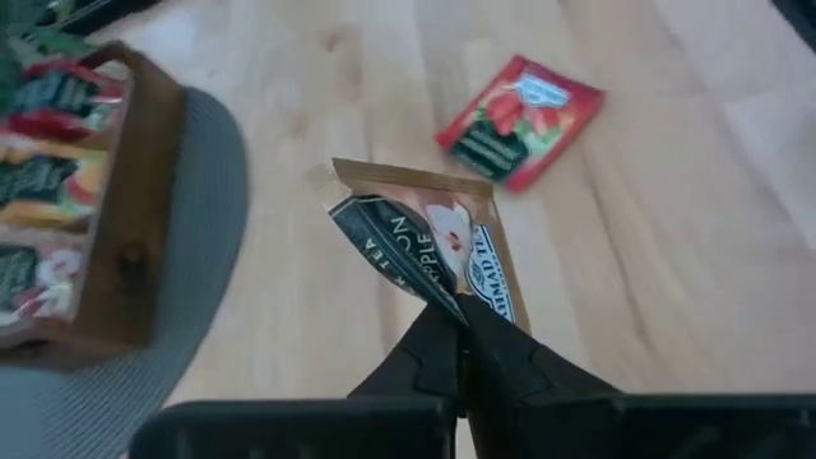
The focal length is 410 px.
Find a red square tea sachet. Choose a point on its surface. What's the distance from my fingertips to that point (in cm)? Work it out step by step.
Where the fingertips would meet: at (450, 306), depth ~ 11.0 cm
Red square tea sachet: at (525, 119), depth ~ 23.3 cm
Forward = object depth - fingertip depth = 23.3 - 11.0 = 12.3 cm
Right of the fingertips ~ 5.4 cm
Down from the fingertips ~ -8.4 cm
Total distance = sqrt(forward**2 + right**2 + down**2) = sqrt(12.3**2 + 5.4**2 + (-8.4)**2) = 15.8 cm
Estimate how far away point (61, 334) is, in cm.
23.2
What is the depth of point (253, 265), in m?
0.269
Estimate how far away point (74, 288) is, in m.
0.245
